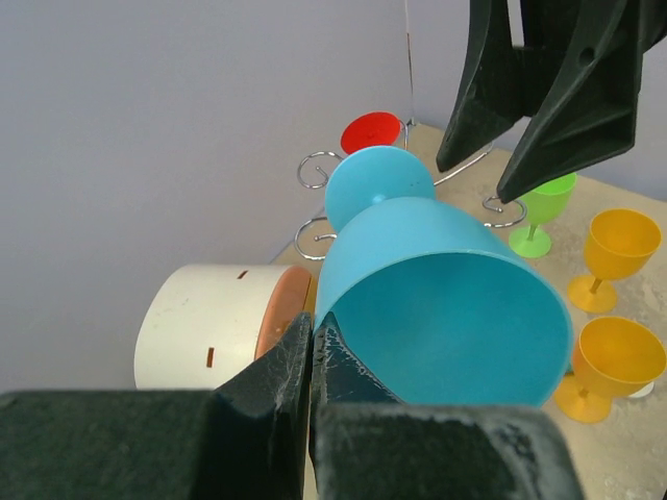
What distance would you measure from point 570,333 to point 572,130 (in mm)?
142

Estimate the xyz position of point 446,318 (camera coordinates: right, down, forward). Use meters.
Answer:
(0.050, 0.030, 0.189)

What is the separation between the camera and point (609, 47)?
0.197 meters

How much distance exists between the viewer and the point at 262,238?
827 mm

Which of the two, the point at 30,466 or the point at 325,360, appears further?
the point at 325,360

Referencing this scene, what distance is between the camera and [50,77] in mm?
459

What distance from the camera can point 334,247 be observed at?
0.533ft

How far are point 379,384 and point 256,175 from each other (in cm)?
70.9

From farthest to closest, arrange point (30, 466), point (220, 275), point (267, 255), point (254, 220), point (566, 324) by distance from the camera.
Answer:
point (267, 255) → point (254, 220) → point (220, 275) → point (566, 324) → point (30, 466)

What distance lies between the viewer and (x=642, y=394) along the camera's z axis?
56.1cm

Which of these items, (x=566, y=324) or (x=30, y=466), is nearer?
(x=30, y=466)

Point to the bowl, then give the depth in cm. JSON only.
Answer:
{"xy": [438, 302], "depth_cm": 19.3}

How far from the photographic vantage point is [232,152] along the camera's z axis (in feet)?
2.266

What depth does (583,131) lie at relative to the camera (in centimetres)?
22.7

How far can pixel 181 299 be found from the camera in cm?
51.0

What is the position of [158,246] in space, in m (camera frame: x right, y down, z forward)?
(-0.292, -0.012, 0.655)

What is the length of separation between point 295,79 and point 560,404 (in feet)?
2.230

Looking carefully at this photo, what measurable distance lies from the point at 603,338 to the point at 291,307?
39.4 cm
